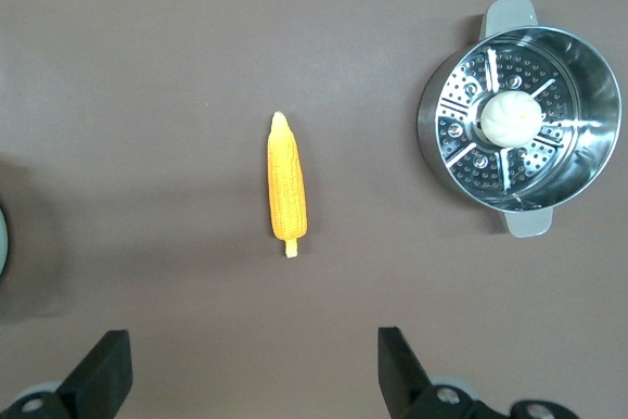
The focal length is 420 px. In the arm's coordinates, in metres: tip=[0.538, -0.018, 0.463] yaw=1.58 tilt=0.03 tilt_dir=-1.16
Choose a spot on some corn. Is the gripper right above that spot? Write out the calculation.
Corn: at (286, 190)
Where the gripper would land: (282, 186)
Gap right in the image: about 0.006 m
Gap up in the image: about -0.006 m
Image right, in the arm's axes = (cos(yaw), sin(yaw)) = (cos(1.58), sin(1.58)) = (-0.009, 1.000)
Image up, in the arm's axes = (-sin(yaw), cos(yaw)) = (-1.000, -0.009)
Move = gap right * image right + gap up * image up = 0.006 * (-0.009, 1.000) + (-0.006) * (-1.000, -0.009) = (0.006, 0.006) m
New position = tip + move = (0.538, -0.018) + (0.006, 0.006) = (0.544, -0.012) m
Distance to move = sqrt(0.006^2 + 0.006^2) = 0.008 m
Lined up (within 0.02 m)? 0.008 < 0.02, so yes
